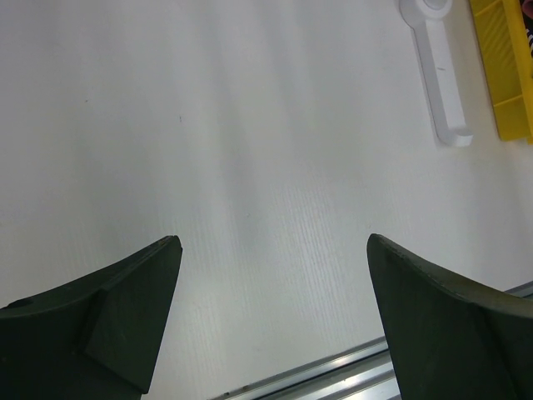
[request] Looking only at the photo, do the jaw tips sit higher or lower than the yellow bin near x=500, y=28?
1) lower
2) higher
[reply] 1)
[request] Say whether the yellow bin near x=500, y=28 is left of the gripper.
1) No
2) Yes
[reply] 1)
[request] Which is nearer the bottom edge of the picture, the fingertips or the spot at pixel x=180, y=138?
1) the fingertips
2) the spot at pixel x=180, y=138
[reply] 1)
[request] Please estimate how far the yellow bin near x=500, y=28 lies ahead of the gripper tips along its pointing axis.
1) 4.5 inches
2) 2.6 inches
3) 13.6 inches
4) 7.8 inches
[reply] 3)
